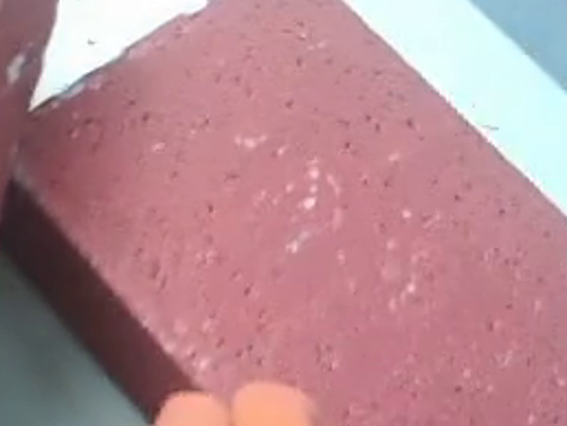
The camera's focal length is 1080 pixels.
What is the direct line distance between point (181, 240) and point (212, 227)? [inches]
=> 0.4
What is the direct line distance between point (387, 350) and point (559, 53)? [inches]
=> 8.9
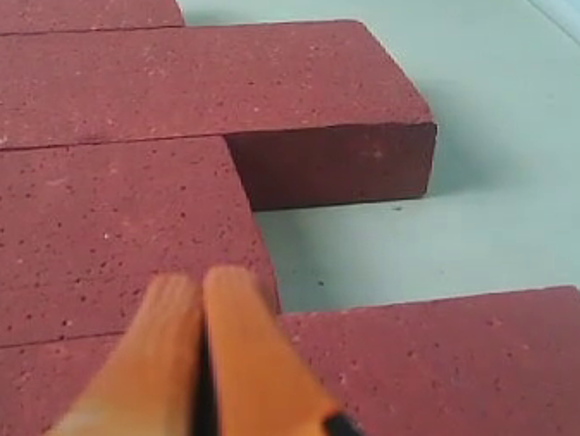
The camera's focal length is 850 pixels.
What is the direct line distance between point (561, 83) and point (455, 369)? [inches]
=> 13.3
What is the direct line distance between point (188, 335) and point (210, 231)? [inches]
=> 9.9
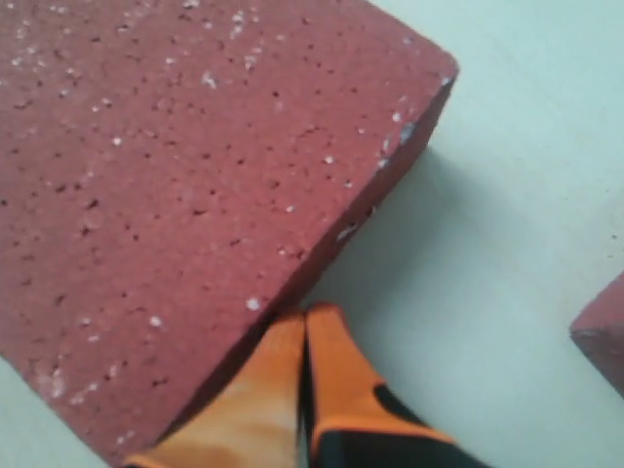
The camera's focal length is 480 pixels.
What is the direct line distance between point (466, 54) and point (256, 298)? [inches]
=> 4.9
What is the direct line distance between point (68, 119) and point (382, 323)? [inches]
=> 4.1
